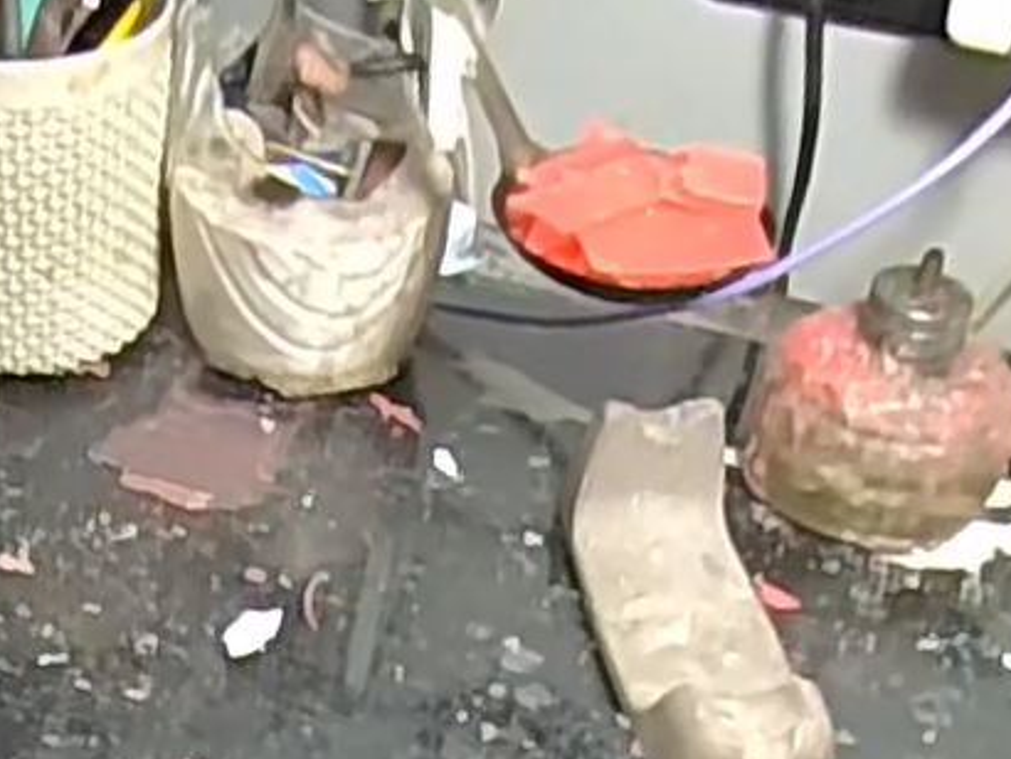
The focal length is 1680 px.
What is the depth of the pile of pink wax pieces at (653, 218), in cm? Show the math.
Endpoints: (501, 194), (772, 244)
Actual size ≈ 7.1 cm
Size in the image = √((772 - 501)² + (244 - 194)²) = 276 px
Depth = focal length × actual size / size in the image = 1680 × 7.1 / 276 = 43.2 cm
